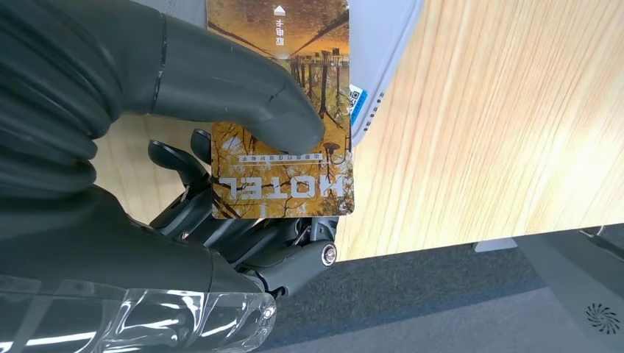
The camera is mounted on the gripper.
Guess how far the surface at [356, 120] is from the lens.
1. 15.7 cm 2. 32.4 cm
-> 1
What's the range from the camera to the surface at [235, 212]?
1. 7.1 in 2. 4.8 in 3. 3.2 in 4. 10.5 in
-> 2
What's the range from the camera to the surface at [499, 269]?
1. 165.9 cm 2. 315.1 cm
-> 1
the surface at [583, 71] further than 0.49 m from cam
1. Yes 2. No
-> 2
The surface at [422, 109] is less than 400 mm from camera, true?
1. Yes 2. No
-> 1
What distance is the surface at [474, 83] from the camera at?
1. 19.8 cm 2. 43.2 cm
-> 1
